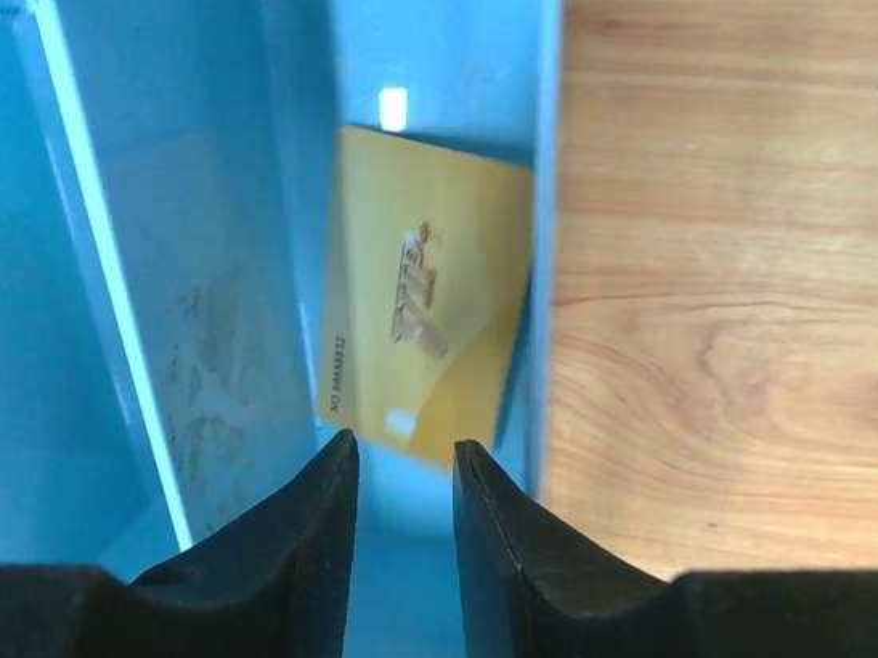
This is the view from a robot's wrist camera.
Q: whats the distance to the gold credit card at (422, 316) from the gripper fingers
(Unit: m) A rough figure will do. Reply in plain English.
A: That's about 0.04 metres.
